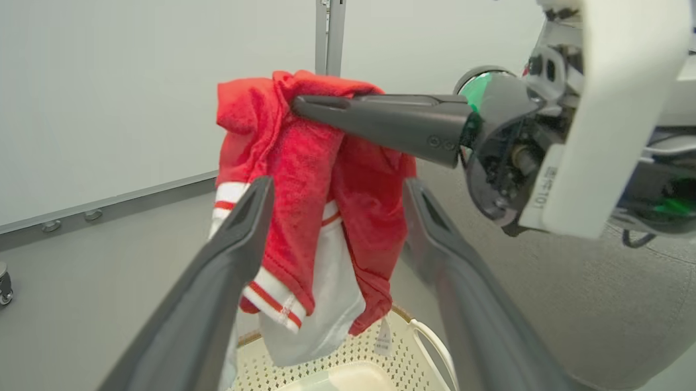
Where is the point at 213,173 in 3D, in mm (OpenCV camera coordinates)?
(-362, -61, 856)

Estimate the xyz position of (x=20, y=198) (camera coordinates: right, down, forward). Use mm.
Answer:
(-701, 6, 631)

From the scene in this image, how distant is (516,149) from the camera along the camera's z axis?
13.3 cm

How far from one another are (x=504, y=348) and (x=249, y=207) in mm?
71

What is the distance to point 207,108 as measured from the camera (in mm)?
756

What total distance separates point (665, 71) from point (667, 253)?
16.35 inches

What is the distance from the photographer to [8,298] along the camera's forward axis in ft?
1.911

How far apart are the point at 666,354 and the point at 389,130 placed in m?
0.508

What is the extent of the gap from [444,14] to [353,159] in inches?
39.33

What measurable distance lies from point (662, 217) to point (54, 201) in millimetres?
952

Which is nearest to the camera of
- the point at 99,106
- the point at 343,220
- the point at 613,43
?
the point at 613,43

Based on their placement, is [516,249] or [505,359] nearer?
[505,359]

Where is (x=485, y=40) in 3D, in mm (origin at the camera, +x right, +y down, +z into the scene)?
(486, -552, 1159)

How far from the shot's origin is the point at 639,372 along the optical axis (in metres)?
0.423

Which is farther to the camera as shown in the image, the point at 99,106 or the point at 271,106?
the point at 99,106

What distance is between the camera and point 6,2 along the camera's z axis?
18.52 inches

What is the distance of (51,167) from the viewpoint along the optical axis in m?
0.635

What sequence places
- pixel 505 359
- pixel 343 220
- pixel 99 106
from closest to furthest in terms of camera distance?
pixel 505 359 → pixel 343 220 → pixel 99 106

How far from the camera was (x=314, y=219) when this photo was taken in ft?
0.605

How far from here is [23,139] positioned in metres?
0.581

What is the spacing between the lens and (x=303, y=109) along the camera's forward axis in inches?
6.45

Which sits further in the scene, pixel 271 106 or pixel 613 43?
pixel 271 106
